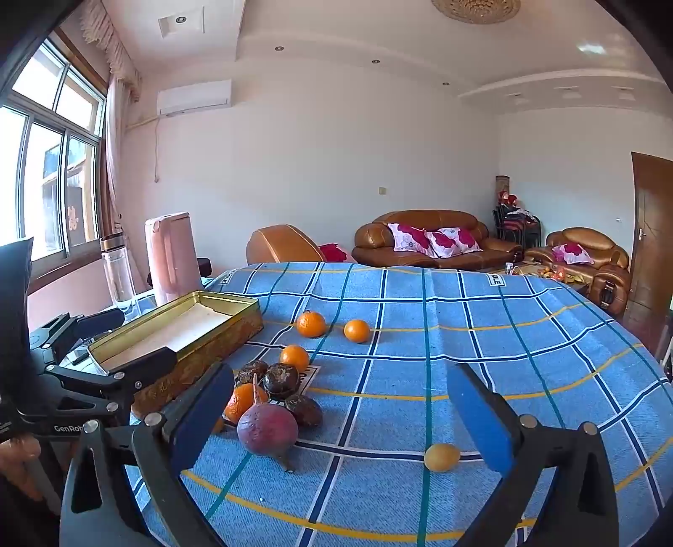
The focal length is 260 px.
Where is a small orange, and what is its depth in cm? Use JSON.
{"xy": [295, 356], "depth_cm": 31.0}
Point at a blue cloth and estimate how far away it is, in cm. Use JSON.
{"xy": [386, 431], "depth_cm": 21.6}
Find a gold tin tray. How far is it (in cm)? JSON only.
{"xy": [227, 337], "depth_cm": 35.5}
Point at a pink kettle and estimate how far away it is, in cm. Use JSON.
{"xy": [171, 253], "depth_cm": 49.5}
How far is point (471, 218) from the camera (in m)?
3.19
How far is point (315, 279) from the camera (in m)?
0.55
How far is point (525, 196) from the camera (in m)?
3.24
